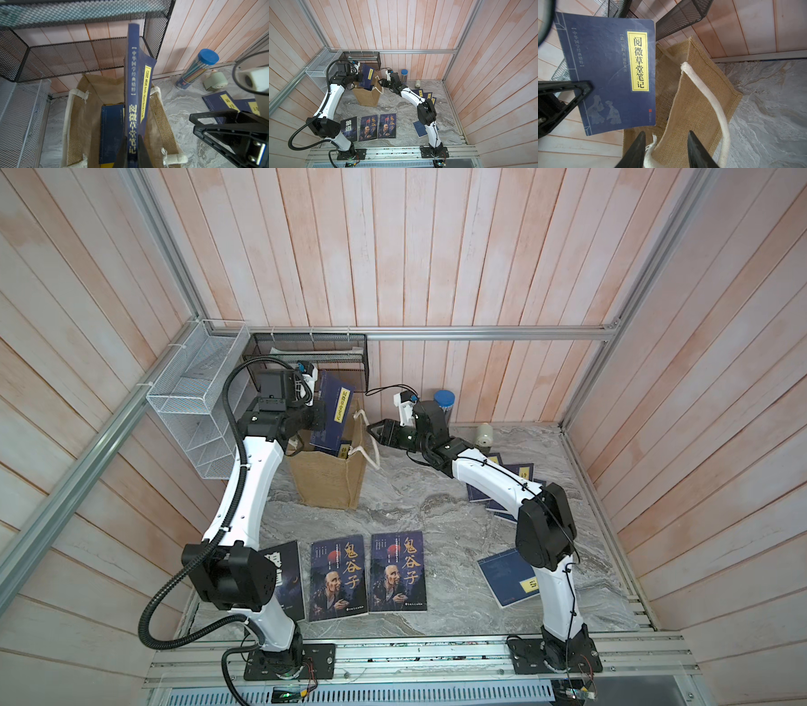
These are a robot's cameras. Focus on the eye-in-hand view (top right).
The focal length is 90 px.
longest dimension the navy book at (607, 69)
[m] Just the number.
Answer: 0.166
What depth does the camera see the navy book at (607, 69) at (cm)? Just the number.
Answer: 13.8
